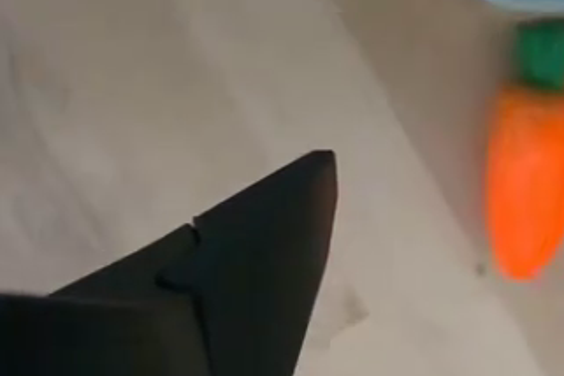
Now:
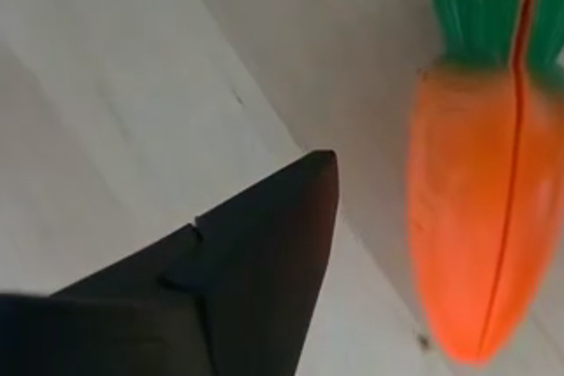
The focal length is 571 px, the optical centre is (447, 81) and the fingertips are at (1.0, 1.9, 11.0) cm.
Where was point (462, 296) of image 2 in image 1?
[523, 237]
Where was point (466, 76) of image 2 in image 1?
[539, 96]
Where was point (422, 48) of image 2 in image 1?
[496, 67]
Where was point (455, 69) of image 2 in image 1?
[530, 90]
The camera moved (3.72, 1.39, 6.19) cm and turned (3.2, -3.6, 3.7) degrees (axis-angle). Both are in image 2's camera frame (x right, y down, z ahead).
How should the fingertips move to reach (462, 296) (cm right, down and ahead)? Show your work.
Match in image 1: (523, 237)
Lens distortion: small
With the camera's turn undone = (523, 237) rotated by (-3.2, 3.6, -3.7) degrees = (573, 267)
Shift in x = 573 − 462 = 111 px
Pixels from centre = 573 − 447 = 126 px
Depth = (focal length × move right − pixels from centre × move ahead) ÷ shift = (571 × 3.72 − 126 × 6.19) ÷ 111 = (2124.12 − 779.94) ÷ 111 = 1344.18 ÷ 111 = 12.1 cm
Right of the camera = (x − centre x) × depth ÷ focal length = (462 − 447) × 12.1 ÷ 571 = 0.3 cm
Down from the camera = (y − centre y) × depth ÷ focal length = (296 − 81) × 12.1 ÷ 571 = 4.6 cm
From the fingertips = (right, down, depth) − fingertips = (0.3, 4.6, 12.1) − (1.0, 1.9, 11.0) = (-0.7, 2.7, 1.1) cm
Is that point where the fingertips would close? no
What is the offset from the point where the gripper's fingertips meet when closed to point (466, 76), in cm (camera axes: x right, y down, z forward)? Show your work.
Match in image 1: (539, 96)
Lens distortion: small
With the camera's turn undone = (539, 96) rotated by (-3.2, 3.6, -3.7) degrees = (578, 121)
Shift in x = 578 − 466 = 112 px
Pixels from centre = 578 − 447 = 131 px
Depth = (focal length × move right − pixels from centre × move ahead) ÷ shift = (571 × 3.72 − 131 × 6.19) ÷ 112 = (2124.12 − 810.89) ÷ 112 = 1313.23 ÷ 112 = 11.7 cm
Right of the camera = (x − centre x) × depth ÷ focal length = (466 − 447) × 11.7 ÷ 571 = 0.4 cm
Down from the camera = (y − centre y) × depth ÷ focal length = (76 − 81) × 11.7 ÷ 571 = -0.1 cm
From the fingertips = (right, down, depth) − fingertips = (0.4, -0.1, 11.7) − (1.0, 1.9, 11.0) = (-0.6, -2.0, 0.7) cm
Is that point where the fingertips would close? maybe
